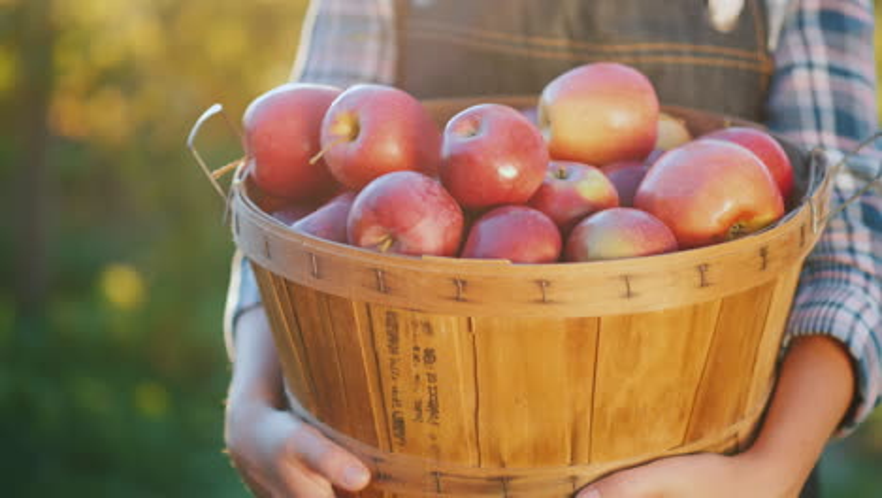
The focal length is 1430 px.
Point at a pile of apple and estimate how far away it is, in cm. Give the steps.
Position in the image: (511, 172)
Endpoints: (247, 157), (790, 183)
Apparent size = √((790 - 247)² + (183 - 157)²) = 544 px
Actual size ≈ 33.9 cm
Depth = focal length · actual size / apparent size = 1430 · 33.9 / 544 = 89.1 cm
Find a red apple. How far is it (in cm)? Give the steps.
Position in the image: (709, 193)
Endpoints: (637, 189), (781, 197)
Apparent size = √((781 - 637)² + (197 - 189)²) = 144 px
Actual size ≈ 8.9 cm
Depth = focal length · actual size / apparent size = 1430 · 8.9 / 144 = 88.4 cm
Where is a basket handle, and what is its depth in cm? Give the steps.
Position in the image: (198, 157)
Endpoints: (208, 108), (221, 199)
Apparent size = √((221 - 208)² + (199 - 108)²) = 92 px
Actual size ≈ 6.0 cm
Depth = focal length · actual size / apparent size = 1430 · 6.0 / 92 = 93.3 cm
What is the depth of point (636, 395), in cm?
82.9
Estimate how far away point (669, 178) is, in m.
0.887
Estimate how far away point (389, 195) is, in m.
0.842
